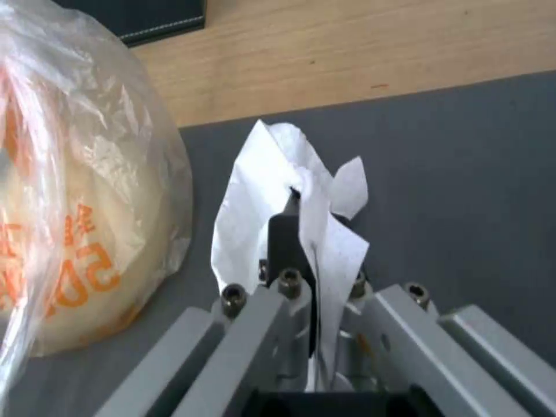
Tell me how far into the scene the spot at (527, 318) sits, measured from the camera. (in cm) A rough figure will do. The spot at (527, 318) sits about 11 cm away.
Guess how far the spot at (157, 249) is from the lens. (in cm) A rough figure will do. Maybe 11 cm.
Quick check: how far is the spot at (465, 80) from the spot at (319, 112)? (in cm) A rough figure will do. Around 10 cm.
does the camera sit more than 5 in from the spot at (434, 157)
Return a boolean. True
